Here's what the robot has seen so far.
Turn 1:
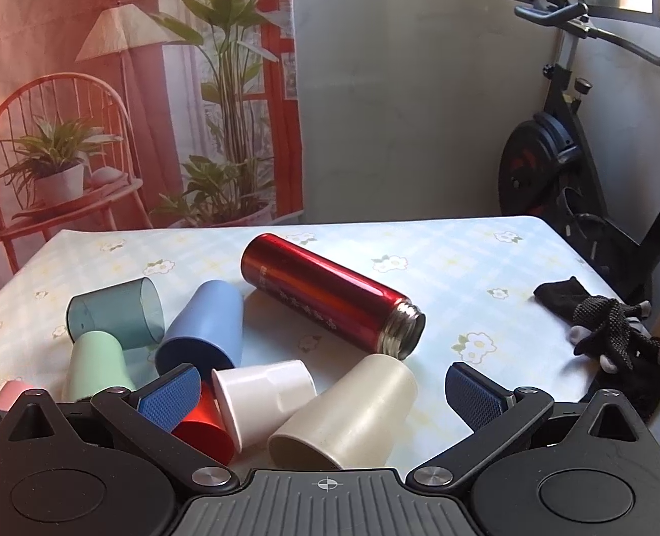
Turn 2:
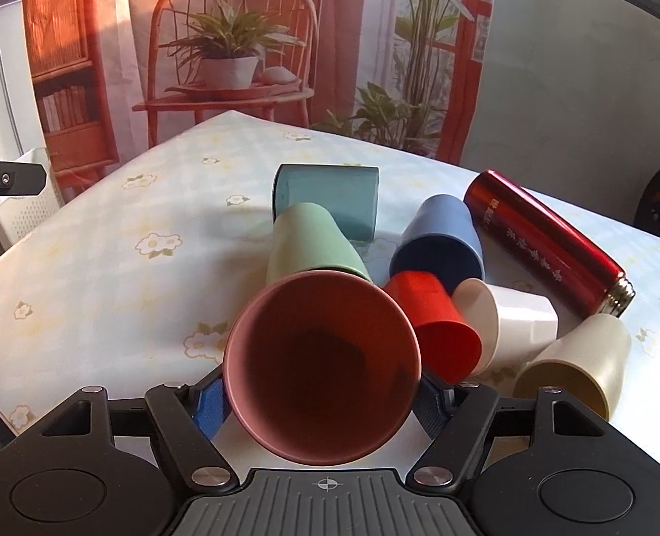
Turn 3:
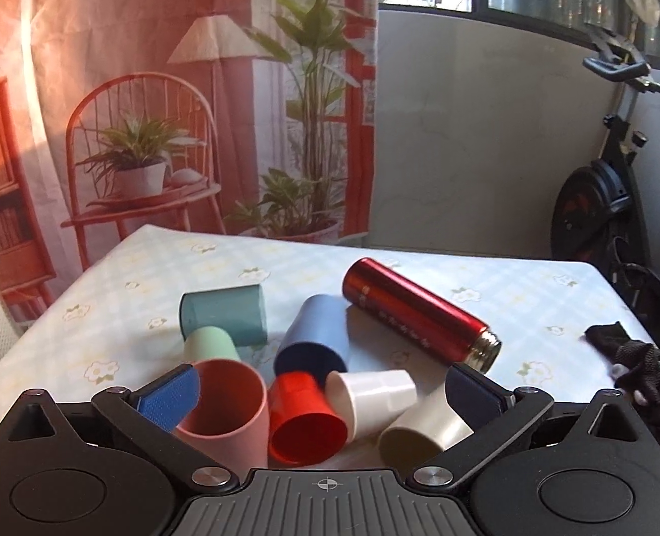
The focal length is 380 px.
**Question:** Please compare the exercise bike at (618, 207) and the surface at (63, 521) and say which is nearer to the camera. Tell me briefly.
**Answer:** The surface at (63, 521) is closer.

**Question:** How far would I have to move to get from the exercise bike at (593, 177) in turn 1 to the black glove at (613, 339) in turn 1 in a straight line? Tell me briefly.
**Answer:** Roughly 0.718 m.

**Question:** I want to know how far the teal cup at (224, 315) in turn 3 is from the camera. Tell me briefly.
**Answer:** Close to 0.365 m.

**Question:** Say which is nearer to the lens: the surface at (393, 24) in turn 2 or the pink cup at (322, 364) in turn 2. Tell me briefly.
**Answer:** The pink cup at (322, 364) in turn 2 is nearer.

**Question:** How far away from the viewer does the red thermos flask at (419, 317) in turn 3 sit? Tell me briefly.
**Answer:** I'd estimate 0.377 m.

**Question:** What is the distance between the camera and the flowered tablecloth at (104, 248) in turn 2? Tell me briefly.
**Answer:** Estimated at 0.306 m.

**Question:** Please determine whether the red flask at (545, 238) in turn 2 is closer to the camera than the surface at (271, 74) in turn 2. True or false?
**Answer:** True.

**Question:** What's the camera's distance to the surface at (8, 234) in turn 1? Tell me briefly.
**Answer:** Around 0.670 m.

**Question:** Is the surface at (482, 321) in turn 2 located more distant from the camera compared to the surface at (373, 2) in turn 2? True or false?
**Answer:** False.

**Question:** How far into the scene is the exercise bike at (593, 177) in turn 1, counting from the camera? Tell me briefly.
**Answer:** About 0.776 m from the camera.

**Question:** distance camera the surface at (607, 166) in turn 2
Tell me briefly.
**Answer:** Approximately 1.090 m.

